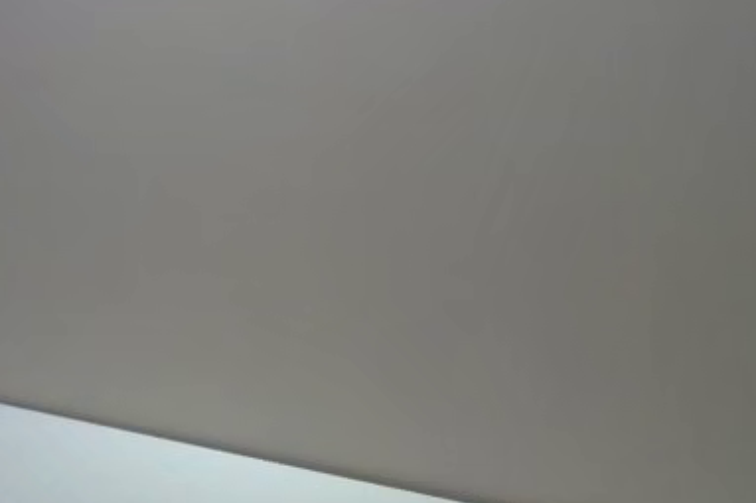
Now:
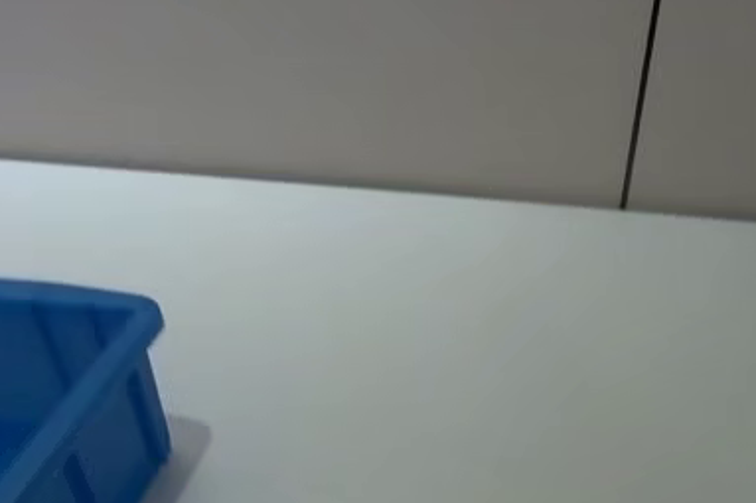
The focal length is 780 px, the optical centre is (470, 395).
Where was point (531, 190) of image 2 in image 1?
out of view
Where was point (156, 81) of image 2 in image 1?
[414, 422]
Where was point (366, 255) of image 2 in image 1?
out of view
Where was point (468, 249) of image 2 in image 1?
out of view
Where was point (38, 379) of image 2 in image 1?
out of view
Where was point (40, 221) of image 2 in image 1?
out of view
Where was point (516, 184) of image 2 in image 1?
out of view
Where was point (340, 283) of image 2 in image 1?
out of view
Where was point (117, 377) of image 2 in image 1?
out of view
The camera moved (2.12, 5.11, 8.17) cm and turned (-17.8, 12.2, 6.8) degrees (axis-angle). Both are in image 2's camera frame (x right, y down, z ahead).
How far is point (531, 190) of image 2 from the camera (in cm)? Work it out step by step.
In image 1: out of view, so can't triangulate
Depth by eye: about 53.4 cm
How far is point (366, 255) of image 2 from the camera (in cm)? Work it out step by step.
In image 1: out of view, so can't triangulate
Depth by eye: about 47.2 cm
